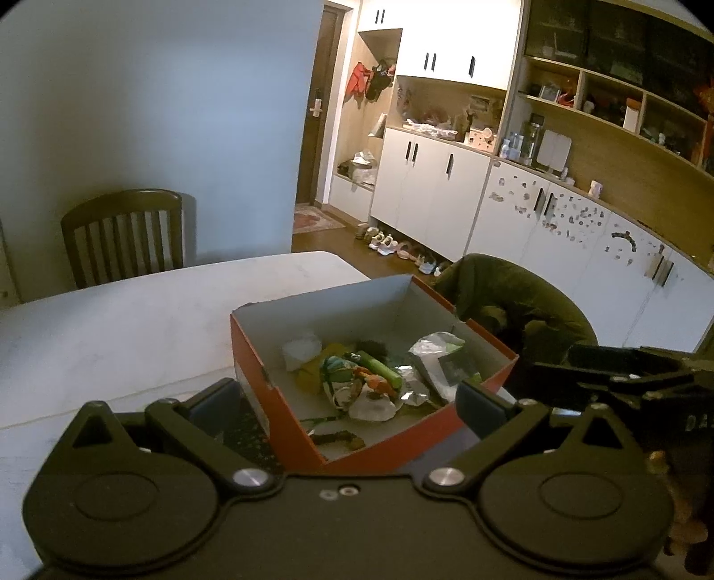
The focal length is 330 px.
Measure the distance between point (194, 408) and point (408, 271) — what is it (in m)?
2.418

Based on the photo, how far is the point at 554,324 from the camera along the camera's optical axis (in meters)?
0.716

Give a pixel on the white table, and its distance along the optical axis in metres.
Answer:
(134, 321), 0.461 metres

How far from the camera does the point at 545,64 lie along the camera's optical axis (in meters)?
1.364

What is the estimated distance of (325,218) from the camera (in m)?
3.110

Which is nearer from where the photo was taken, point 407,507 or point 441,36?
point 407,507

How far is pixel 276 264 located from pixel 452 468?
654 mm

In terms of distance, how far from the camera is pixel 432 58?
6.123ft

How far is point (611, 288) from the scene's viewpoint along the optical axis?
1.417 metres

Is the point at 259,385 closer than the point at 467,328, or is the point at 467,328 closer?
the point at 259,385

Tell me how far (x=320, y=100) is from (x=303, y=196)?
0.998 metres

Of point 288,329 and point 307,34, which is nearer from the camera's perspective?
point 288,329

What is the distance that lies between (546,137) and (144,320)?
2326 mm

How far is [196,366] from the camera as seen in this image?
418 mm

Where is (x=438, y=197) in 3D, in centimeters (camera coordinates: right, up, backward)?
(61.9, 75.8, -222.1)

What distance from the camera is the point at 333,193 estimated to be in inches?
125.72

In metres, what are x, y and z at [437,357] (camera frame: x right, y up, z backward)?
(0.109, -0.066, -0.411)

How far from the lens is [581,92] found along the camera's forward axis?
49.86 inches
